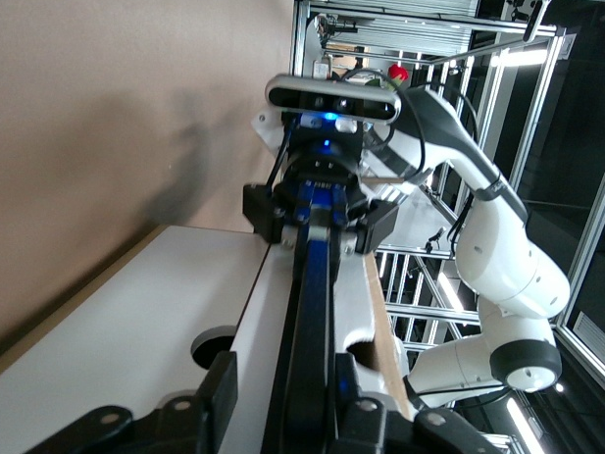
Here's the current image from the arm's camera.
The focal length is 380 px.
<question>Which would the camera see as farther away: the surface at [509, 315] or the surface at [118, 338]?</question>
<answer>surface at [509, 315]</answer>
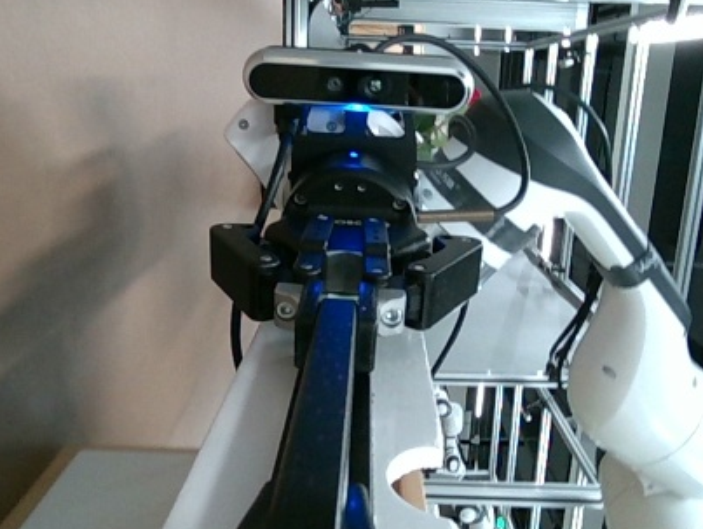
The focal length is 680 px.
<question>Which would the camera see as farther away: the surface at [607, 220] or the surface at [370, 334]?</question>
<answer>surface at [607, 220]</answer>
